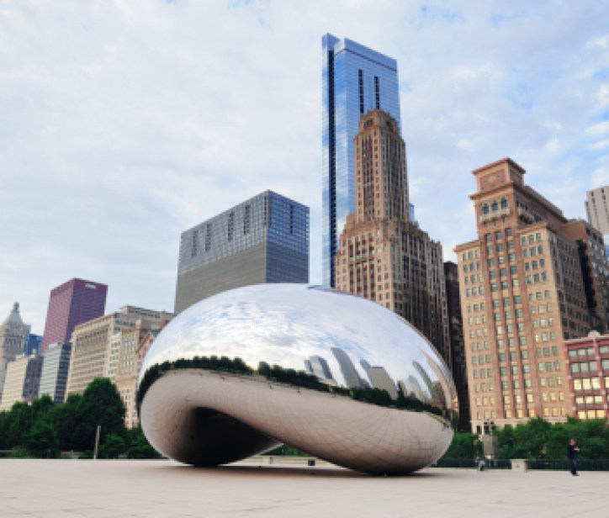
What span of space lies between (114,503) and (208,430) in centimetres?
943

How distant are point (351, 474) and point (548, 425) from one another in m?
54.8

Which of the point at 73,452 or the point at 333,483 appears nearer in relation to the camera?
the point at 333,483

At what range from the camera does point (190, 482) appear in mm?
13359

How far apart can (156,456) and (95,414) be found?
1192cm

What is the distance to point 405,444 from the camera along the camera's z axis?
1438 centimetres

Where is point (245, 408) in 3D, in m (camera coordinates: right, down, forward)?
(-1.67, 4.19, 14.77)

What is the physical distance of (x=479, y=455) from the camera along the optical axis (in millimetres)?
59375

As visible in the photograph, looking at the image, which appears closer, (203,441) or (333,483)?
(333,483)

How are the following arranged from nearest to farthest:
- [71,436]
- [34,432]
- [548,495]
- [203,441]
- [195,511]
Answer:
[195,511], [548,495], [203,441], [34,432], [71,436]

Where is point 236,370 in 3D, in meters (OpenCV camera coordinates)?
(-1.84, 3.02, 14.27)

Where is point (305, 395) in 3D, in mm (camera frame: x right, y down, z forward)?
(33, 3566, 13727)

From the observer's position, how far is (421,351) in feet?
49.3

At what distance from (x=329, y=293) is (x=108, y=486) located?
7755mm

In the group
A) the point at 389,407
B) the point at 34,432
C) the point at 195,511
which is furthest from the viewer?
the point at 34,432

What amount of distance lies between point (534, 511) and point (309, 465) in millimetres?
21266

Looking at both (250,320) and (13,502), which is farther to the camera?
(250,320)

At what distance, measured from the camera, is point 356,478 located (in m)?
15.0

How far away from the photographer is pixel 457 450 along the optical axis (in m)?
58.3

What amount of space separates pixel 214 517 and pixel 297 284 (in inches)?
414

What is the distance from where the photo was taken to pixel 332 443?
14461 mm

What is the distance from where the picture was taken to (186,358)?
15141 millimetres

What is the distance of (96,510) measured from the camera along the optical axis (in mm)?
8219
